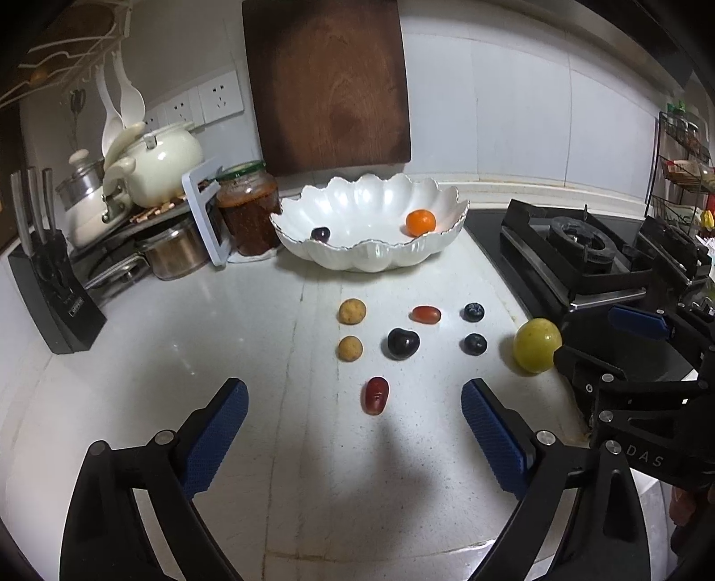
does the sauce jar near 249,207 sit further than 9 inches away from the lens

yes

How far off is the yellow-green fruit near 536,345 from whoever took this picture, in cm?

~19.1 centimetres

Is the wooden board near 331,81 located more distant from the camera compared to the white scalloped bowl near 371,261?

yes

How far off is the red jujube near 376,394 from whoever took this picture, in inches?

~8.1 inches

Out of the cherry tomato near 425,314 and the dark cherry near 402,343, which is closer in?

the dark cherry

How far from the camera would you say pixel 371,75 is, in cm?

~34.1 centimetres

